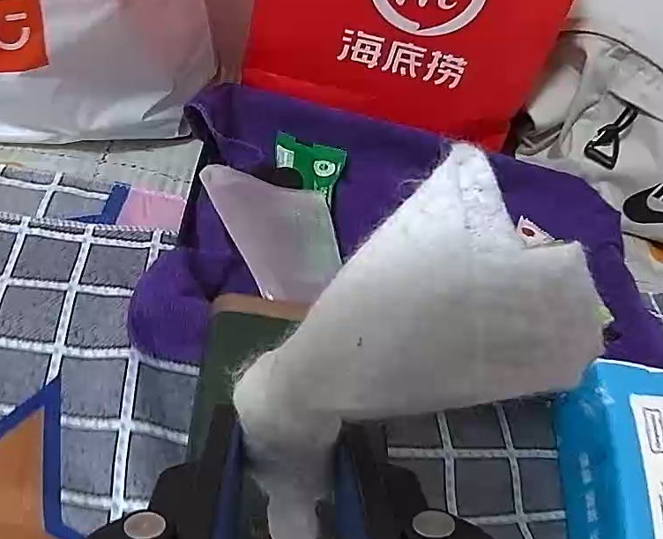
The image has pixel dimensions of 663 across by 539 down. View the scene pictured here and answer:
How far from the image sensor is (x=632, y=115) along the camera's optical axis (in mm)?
417

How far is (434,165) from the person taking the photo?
429 mm

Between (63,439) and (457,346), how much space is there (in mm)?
212

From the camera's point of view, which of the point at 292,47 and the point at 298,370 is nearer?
the point at 298,370

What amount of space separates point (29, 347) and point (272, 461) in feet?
0.664

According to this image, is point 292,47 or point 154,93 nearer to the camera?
point 154,93

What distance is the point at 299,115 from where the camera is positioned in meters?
0.400

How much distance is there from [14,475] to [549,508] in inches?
11.27

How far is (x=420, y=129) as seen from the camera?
0.421 metres

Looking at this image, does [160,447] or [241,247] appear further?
[241,247]

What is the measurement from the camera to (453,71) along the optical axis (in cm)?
38.7

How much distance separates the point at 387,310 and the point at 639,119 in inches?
17.56

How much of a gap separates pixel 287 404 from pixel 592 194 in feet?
1.404

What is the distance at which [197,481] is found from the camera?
9.1cm

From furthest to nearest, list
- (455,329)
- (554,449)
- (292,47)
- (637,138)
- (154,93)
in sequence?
(637,138)
(292,47)
(154,93)
(554,449)
(455,329)

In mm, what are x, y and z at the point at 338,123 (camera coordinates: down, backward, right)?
(-112, -406, 6)

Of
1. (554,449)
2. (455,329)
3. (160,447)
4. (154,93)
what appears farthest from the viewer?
(154,93)

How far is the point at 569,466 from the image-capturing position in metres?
0.285

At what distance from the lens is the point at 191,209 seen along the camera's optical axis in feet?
1.003

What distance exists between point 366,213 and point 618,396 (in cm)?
21.0

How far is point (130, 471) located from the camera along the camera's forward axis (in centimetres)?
22.5

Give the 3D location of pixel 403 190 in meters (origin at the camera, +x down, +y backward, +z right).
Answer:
(-0.060, -0.413, 0.056)

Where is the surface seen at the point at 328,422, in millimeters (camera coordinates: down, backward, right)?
(29, -100, 0)
